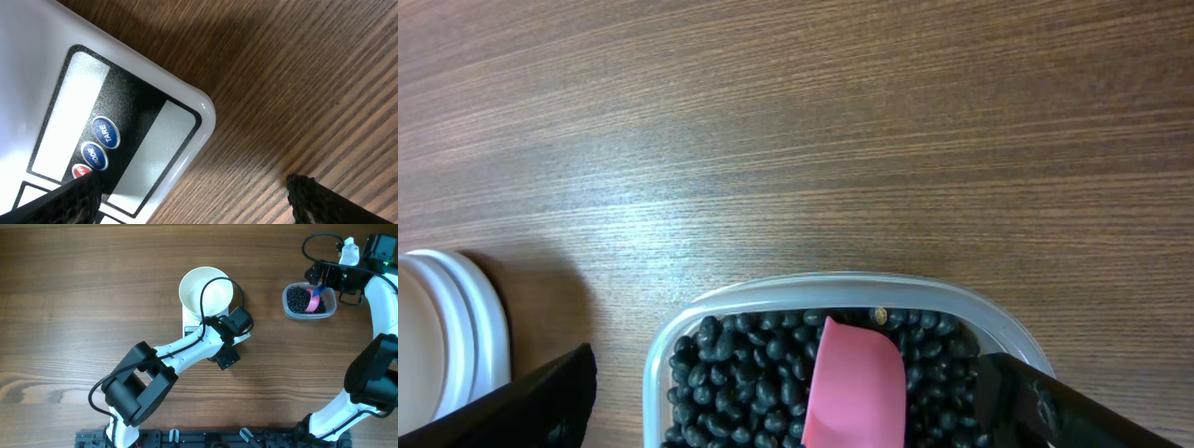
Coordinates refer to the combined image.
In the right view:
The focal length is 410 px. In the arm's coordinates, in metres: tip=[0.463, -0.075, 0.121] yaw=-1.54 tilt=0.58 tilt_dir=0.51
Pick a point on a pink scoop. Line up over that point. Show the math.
Pink scoop: at (857, 381)
Where the gripper would land: (843, 323)
Error right in the image ≈ 0.007 m
Error up in the image ≈ -0.018 m
Image right, in the arm's axes = (cos(yaw), sin(yaw)) = (cos(-1.54), sin(-1.54)) = (0.031, -1.000)
Image up, in the arm's axes = (-sin(yaw), cos(yaw)) = (1.000, 0.031)
Move = error right · image right + error up · image up = 0.007 · (0.031, -1.000) + (-0.018) · (1.000, 0.031) = (-0.018, -0.008) m
Goal = tip + move = (0.463, -0.075) + (-0.018, -0.008) = (0.445, -0.083) m
Length of the move = √((-0.018)² + (-0.008)²) = 0.01970 m
Lined up before moving (within 0.02 m)? 0.01970 < 0.02, so yes
